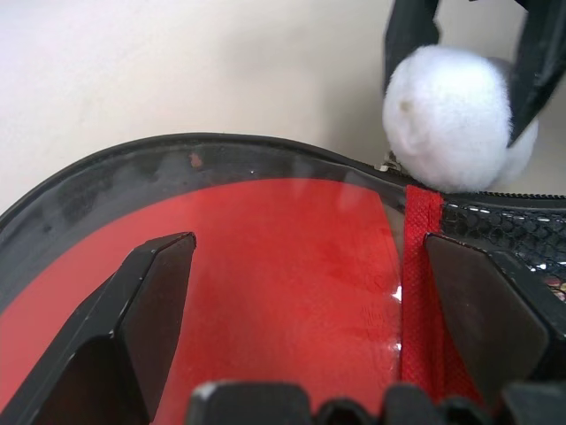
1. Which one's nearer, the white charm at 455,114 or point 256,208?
The white charm at 455,114 is nearer the lens.
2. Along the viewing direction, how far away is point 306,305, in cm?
It's roughly 10.9cm from the lens.
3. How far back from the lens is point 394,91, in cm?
Point 394,91 sits about 11.3cm away.
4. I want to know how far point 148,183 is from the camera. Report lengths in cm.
Point 148,183 sits about 14.3cm away.
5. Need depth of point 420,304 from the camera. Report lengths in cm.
Estimated at 10.0cm.
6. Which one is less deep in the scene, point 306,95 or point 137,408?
Point 137,408 is in front.
